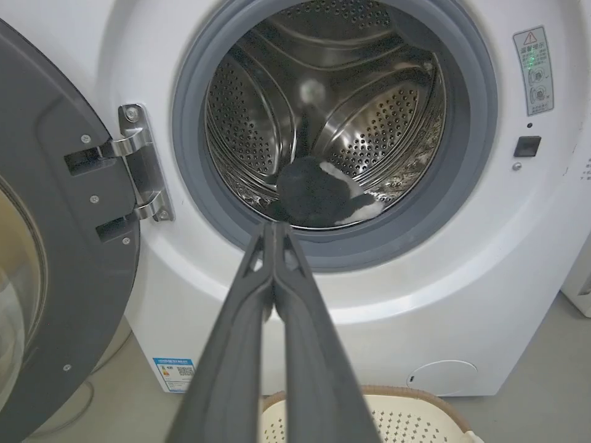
> Which sits in front relative to the camera, the point at (572, 240) or the point at (348, 213)? Return JSON.
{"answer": "point at (572, 240)"}
> Work out whether the point at (533, 223) or the point at (354, 214) is the more distant one. Return JSON.
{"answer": "point at (354, 214)"}
> What's the distance to the point at (564, 131) from the camera position? Use centimetres. Return JSON.
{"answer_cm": 30.2}
